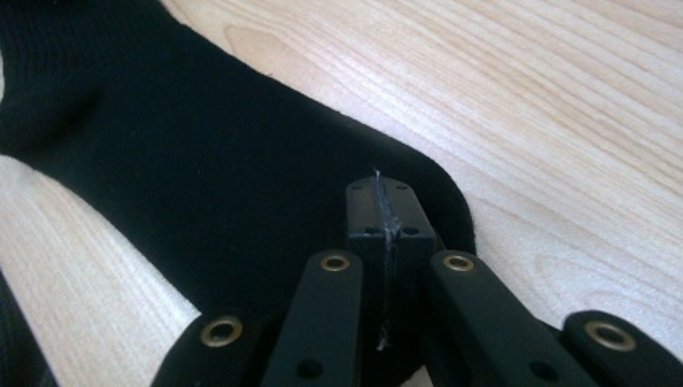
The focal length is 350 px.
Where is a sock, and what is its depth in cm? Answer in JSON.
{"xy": [211, 160], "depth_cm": 11.4}
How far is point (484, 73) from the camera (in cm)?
13.5
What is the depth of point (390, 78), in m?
0.139
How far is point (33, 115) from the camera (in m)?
0.131
